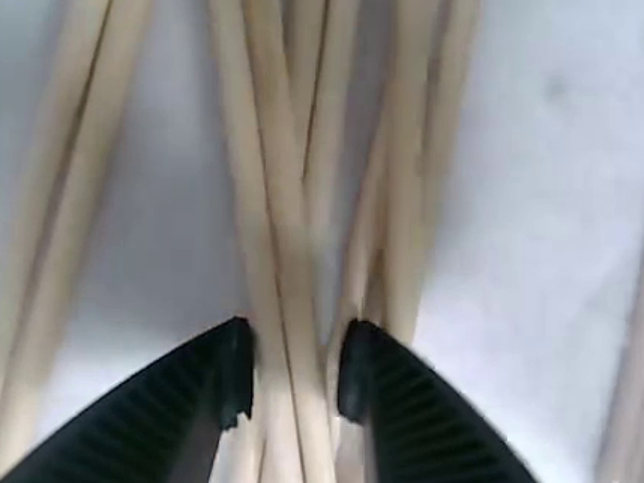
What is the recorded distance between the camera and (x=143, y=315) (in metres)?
0.142

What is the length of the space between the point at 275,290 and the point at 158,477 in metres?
0.056

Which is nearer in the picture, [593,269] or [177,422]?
[177,422]

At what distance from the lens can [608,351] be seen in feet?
0.552

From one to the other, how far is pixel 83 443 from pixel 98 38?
0.244 feet

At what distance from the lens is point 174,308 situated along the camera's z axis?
14.3 cm

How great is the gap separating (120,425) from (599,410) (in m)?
0.122

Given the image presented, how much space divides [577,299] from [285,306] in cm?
7.0

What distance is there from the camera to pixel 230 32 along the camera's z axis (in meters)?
0.126

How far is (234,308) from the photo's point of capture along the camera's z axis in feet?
0.481

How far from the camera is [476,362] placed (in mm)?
159

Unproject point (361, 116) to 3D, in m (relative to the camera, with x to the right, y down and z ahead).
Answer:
(0.008, -0.026, 0.142)

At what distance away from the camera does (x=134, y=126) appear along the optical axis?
13.2 cm

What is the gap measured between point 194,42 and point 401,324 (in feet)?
0.239

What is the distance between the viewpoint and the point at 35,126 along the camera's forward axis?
0.419 feet

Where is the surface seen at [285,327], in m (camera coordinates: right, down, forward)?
(-0.007, 0.018, 0.141)

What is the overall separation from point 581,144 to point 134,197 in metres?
0.098

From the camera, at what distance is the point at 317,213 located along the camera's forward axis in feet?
0.460

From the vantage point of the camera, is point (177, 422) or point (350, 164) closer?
point (177, 422)

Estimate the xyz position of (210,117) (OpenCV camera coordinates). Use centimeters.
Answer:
(-2.3, -2.5, 13.6)

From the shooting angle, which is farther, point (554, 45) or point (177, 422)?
point (554, 45)
